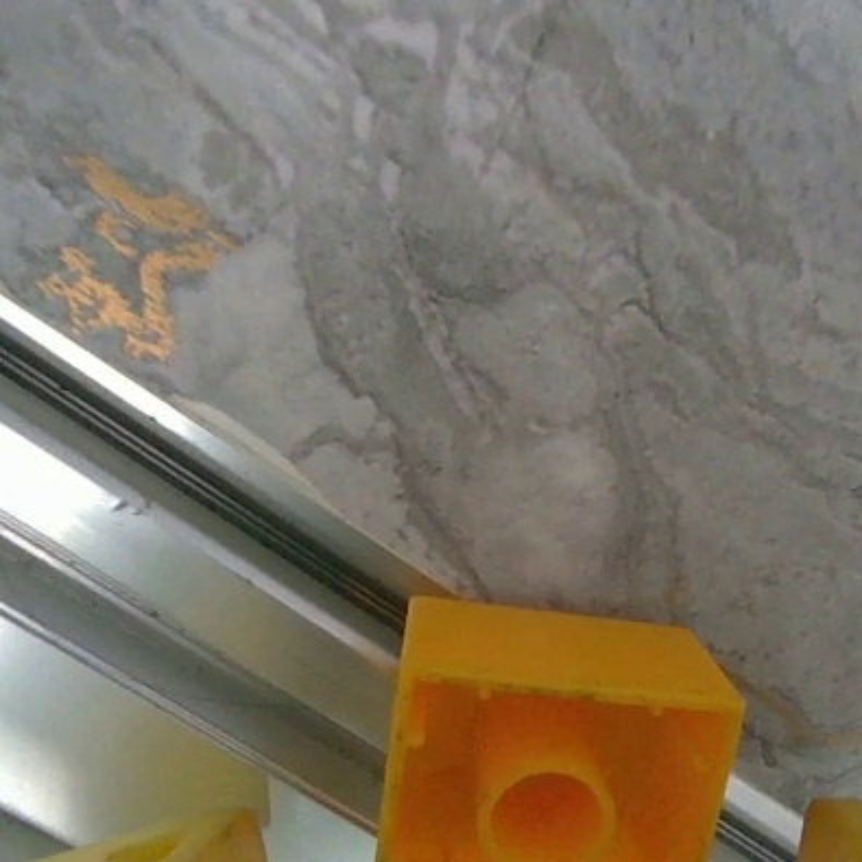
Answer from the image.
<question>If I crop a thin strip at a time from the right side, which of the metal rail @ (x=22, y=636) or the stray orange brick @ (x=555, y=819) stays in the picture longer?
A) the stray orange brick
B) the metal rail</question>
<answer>B) the metal rail</answer>
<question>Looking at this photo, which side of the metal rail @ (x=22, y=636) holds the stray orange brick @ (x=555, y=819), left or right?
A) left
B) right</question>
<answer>B) right</answer>
